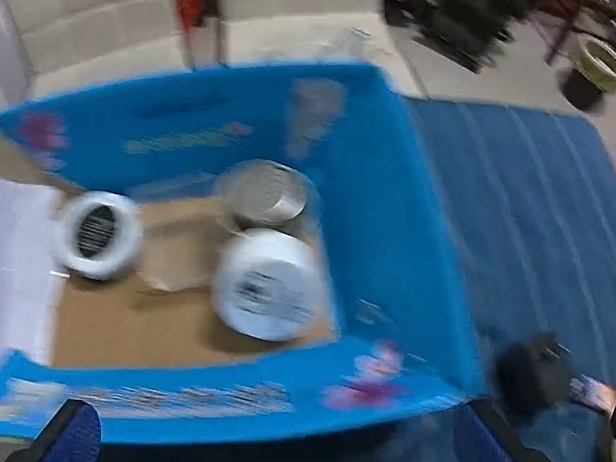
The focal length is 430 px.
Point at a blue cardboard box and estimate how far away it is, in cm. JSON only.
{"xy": [413, 233], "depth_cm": 26.1}
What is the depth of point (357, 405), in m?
0.217
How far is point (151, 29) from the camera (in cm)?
87.4
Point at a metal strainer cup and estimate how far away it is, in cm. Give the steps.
Location: (265, 195)
Opposite edges: (216, 193), (311, 193)
Size in the image = 311 - 216 = 95 px
Actual size ≈ 7.1 cm
Distance from the camera = focal length · actual size / size in the image = 430 · 7.1 / 95 = 32.1 cm
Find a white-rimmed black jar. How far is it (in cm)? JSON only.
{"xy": [97, 235], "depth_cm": 33.0}
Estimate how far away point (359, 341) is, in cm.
29.9
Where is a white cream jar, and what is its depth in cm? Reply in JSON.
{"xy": [268, 293], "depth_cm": 28.4}
